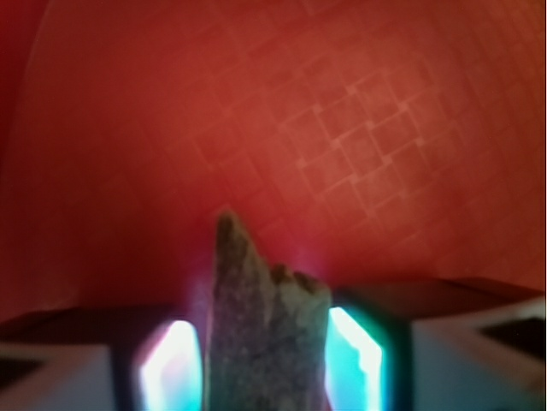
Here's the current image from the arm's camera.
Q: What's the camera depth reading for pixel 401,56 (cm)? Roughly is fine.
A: 7 centimetres
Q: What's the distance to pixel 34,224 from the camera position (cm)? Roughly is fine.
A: 7 centimetres
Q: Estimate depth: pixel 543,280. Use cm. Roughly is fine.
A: 8 centimetres
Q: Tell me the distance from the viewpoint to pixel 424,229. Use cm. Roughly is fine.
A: 7 centimetres
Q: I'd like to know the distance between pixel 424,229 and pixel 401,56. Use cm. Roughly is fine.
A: 5 centimetres
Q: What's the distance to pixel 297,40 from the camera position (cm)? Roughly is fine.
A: 7 centimetres
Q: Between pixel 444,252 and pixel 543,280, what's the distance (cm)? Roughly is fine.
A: 4 centimetres
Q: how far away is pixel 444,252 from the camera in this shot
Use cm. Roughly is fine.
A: 7 centimetres
